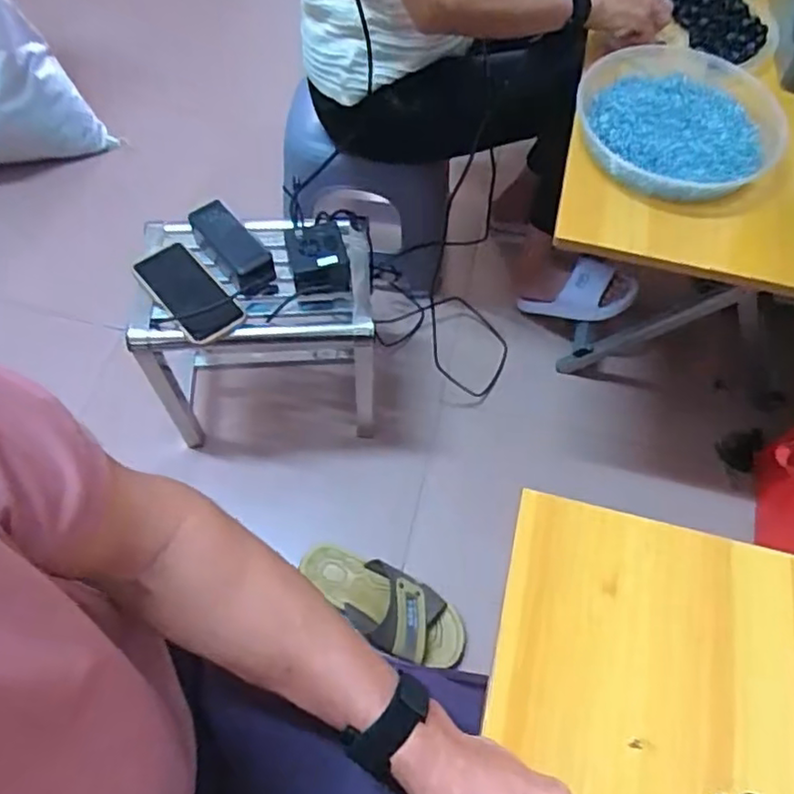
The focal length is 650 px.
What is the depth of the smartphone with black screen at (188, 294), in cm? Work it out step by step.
Opposite edges: (152, 253), (225, 335)
Physical size across the view ≈ 13.7 cm
Size in the image = √((225 − 152)² + (335 − 253)²) = 110 px
Distance from the camera = focal length × physical size ÷ size in the image = 650 × 13.7 ÷ 110 = 81.0 cm
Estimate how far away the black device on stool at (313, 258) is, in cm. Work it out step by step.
Opposite edges: (314, 224), (328, 294)
Physical size across the view ≈ 9.3 cm
Size in the image = √((328 − 314)² + (294 − 224)²) = 71 px
Distance from the camera = focal length × physical size ÷ size in the image = 650 × 9.3 ÷ 71 = 85.1 cm
